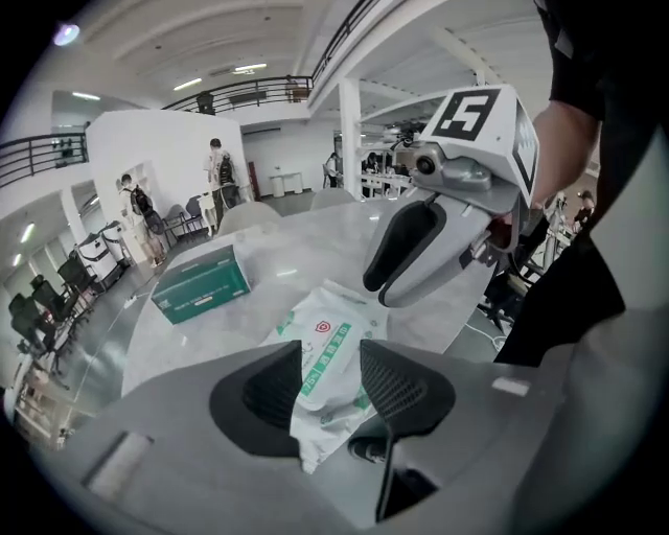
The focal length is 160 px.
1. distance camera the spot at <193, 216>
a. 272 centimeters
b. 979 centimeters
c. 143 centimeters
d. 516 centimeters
a
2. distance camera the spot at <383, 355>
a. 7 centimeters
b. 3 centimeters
a
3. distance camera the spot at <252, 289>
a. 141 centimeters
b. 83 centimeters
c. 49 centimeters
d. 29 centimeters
d
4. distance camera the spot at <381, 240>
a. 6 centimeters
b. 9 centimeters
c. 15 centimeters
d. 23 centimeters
c
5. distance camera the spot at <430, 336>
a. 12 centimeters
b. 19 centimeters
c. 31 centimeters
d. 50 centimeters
b
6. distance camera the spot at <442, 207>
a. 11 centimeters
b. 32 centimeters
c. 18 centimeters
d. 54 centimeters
a
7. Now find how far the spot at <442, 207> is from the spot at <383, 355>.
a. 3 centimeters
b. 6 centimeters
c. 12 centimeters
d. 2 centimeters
c
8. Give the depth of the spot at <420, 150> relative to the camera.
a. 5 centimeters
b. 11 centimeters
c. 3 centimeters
b
